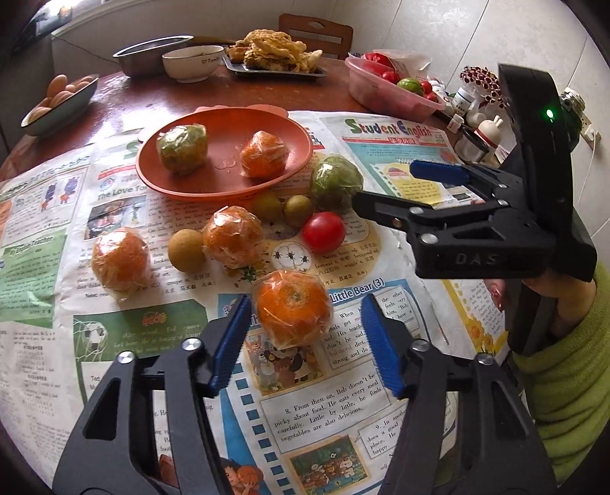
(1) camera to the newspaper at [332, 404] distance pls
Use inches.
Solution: Roughly 4 in.
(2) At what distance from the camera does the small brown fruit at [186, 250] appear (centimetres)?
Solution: Roughly 13 cm.
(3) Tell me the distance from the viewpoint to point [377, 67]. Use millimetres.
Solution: Roughly 393 mm.
